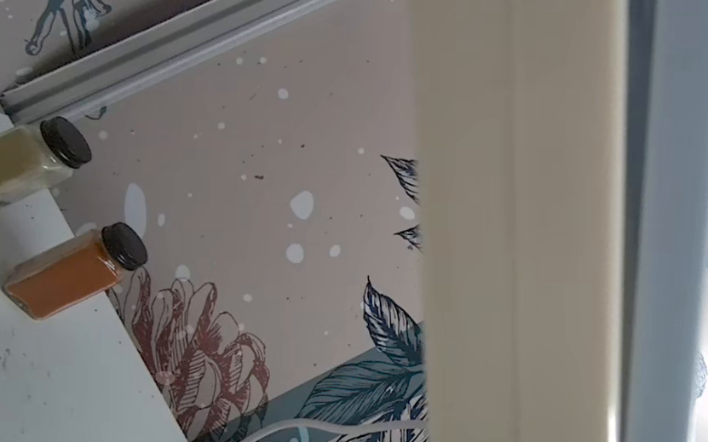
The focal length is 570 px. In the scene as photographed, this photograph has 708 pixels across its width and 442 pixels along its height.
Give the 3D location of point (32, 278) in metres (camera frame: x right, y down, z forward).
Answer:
(-0.274, 0.057, 0.634)

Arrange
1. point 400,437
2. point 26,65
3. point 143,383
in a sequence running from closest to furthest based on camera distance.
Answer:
point 143,383
point 400,437
point 26,65

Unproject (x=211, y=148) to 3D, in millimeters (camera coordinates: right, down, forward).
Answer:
(-166, -80, 860)

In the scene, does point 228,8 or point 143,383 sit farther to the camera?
point 228,8

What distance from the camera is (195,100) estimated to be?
865 mm

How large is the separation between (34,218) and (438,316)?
2.485ft

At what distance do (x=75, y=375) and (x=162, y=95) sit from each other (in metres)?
0.36

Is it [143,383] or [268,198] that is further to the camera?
[268,198]

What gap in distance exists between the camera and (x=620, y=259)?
0.06m

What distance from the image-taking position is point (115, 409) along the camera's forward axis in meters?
0.68

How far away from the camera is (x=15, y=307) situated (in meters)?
0.64

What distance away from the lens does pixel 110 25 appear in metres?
0.87

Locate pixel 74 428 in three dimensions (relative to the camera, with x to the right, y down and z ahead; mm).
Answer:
(-245, 185, 612)

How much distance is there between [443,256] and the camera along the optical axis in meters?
0.06

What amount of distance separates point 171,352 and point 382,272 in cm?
29.1

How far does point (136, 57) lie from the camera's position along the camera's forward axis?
857mm

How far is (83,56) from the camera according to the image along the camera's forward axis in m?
0.88

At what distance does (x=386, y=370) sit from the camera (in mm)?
810

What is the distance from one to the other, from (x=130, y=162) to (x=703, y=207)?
0.88 meters

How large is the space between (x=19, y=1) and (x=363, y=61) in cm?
34.9

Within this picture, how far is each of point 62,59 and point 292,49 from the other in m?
0.26

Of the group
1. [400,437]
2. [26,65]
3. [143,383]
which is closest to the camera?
[143,383]
